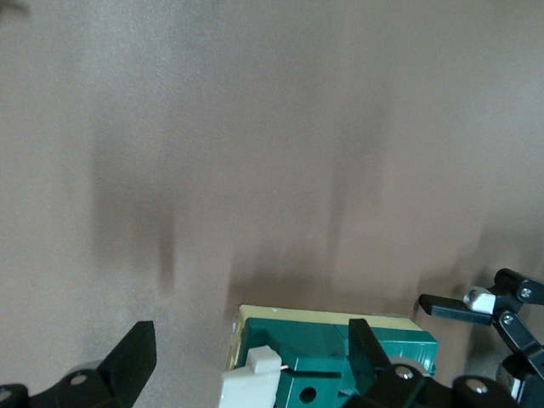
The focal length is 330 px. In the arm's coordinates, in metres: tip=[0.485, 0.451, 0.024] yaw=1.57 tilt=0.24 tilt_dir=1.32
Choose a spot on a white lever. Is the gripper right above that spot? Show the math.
White lever: at (251, 377)
Spot straight below the gripper: (248, 313)
Gap right in the picture ≈ -0.005 m
Gap up in the picture ≈ -0.013 m
Picture right, in the arm's axes = (cos(yaw), sin(yaw)) = (cos(1.57), sin(1.57)) = (0.001, 1.000)
Picture up, in the arm's axes = (-sin(yaw), cos(yaw)) = (-1.000, 0.001)
Move = gap right × picture right + gap up × picture up = -0.005 × (0.001, 1.000) + (-0.013) × (-1.000, 0.001) = (0.013, -0.005) m
Goal = tip + move = (0.485, 0.451) + (0.013, -0.005) = (0.498, 0.446) m
Length of the move = √(0.013² + (-0.005)²) = 0.014 m
Lined up (within 0.02 m)? 0.014 < 0.02, so yes
